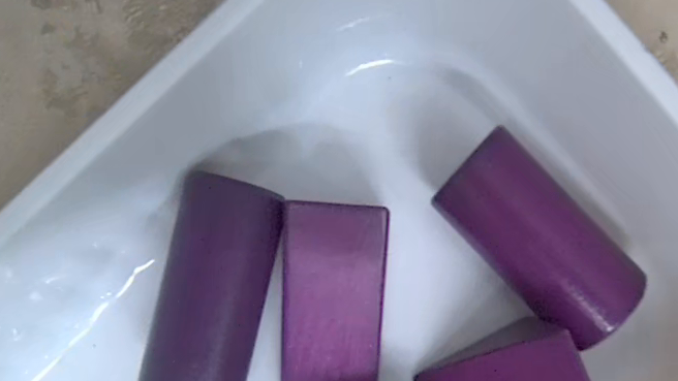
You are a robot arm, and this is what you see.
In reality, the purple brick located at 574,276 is 28 millimeters wide.
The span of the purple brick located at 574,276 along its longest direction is 59 millimeters.
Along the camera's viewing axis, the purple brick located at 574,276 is 189 millimeters out.
